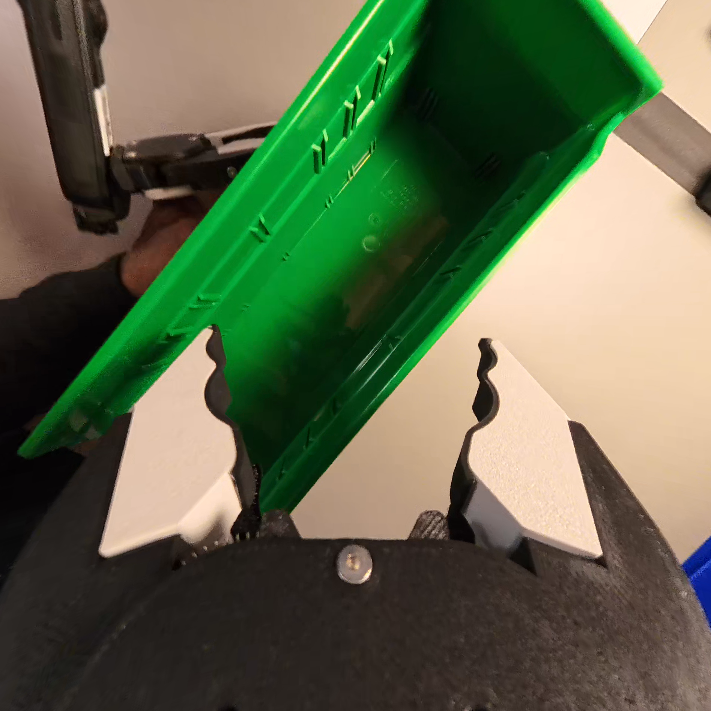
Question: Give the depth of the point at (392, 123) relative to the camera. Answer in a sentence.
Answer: It's about 0.250 meters away.

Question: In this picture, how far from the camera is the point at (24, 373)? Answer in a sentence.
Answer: The point at (24, 373) sits about 0.227 meters away.

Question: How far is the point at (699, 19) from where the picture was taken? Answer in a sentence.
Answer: The depth is 0.263 meters.

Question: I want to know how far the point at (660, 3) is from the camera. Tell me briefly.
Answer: Looks like 0.256 meters.

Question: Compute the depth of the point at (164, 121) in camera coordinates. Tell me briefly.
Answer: Close to 0.272 meters.

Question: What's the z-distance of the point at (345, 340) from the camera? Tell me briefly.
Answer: Depth: 0.234 meters.

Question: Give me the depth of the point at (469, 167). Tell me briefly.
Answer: Looks like 0.218 meters.

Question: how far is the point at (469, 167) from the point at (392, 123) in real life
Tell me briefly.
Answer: Straight line: 0.083 meters.

